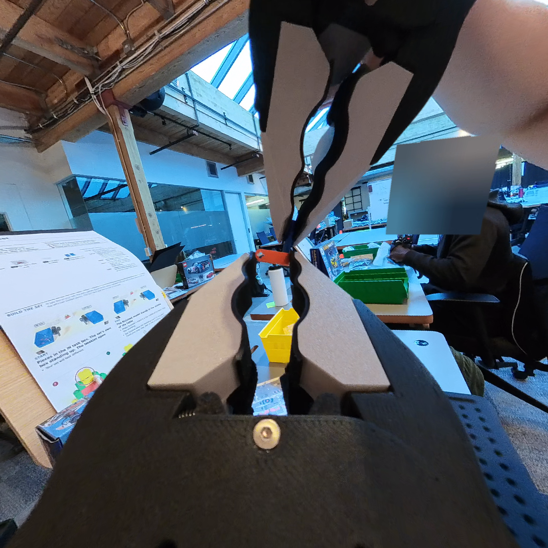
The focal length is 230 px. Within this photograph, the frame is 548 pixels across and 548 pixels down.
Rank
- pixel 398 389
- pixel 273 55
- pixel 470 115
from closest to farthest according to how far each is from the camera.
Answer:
pixel 398 389
pixel 273 55
pixel 470 115

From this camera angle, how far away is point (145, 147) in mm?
4586

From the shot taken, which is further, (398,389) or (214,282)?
(214,282)

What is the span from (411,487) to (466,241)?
120.7 cm

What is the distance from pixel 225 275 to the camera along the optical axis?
109mm

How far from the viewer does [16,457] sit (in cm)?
145.3

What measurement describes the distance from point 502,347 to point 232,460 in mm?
1401

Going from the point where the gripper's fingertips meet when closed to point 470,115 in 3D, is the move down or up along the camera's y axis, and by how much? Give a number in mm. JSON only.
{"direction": "up", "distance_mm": 143}

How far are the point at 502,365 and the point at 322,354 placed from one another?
1.874 meters

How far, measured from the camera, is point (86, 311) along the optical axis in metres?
0.438

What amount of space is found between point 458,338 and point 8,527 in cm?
144.7

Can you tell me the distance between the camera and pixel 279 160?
11.9cm

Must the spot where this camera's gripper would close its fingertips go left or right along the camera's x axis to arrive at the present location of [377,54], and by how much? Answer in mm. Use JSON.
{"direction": "right", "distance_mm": 49}

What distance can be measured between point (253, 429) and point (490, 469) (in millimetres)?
492

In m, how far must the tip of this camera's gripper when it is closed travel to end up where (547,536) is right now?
0.455

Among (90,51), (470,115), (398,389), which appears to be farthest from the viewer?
(90,51)

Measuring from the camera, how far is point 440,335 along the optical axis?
700 mm

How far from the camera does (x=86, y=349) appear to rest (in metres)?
0.414

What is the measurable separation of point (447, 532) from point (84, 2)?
3.811 metres

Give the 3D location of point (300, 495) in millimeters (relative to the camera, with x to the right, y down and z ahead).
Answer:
(5, 40, 42)

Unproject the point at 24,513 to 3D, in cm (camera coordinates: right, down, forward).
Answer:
(-119.3, 114.7, 109.9)

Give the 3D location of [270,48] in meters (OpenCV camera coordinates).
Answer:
(-0.002, -0.096, 0.097)

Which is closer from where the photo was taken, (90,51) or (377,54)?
(377,54)

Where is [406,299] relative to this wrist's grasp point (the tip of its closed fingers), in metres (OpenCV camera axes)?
(0.547, 0.120, 0.795)

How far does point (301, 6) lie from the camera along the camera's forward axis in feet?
0.302

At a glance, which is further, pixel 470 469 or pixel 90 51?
pixel 90 51

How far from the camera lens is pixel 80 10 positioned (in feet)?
7.291
